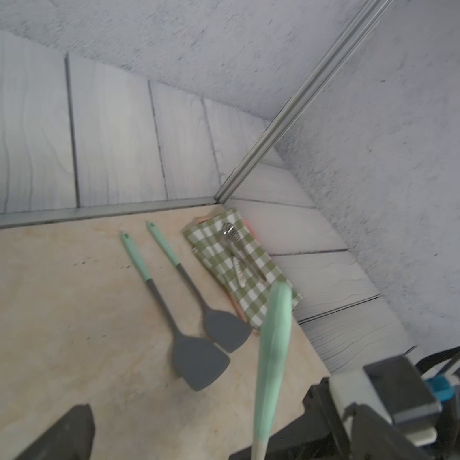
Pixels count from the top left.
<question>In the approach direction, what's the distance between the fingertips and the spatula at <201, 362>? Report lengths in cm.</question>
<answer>28.2 cm</answer>
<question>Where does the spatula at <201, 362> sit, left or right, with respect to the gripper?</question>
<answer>Left</answer>
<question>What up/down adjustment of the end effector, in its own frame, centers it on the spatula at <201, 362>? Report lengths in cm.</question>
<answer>27.6 cm down</answer>
